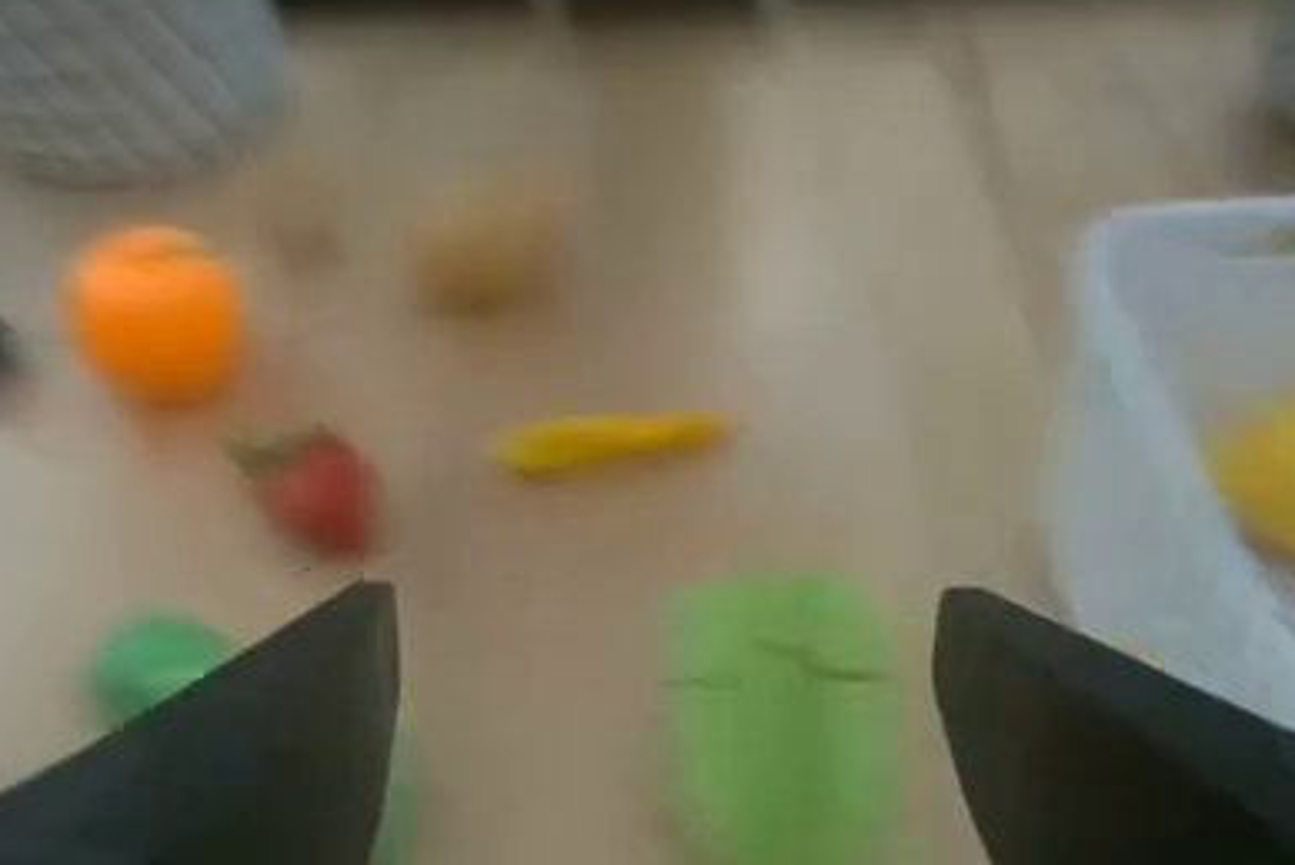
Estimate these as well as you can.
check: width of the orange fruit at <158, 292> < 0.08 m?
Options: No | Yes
Yes
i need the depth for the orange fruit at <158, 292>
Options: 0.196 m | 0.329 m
0.329 m
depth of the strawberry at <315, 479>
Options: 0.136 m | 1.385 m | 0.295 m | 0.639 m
0.295 m
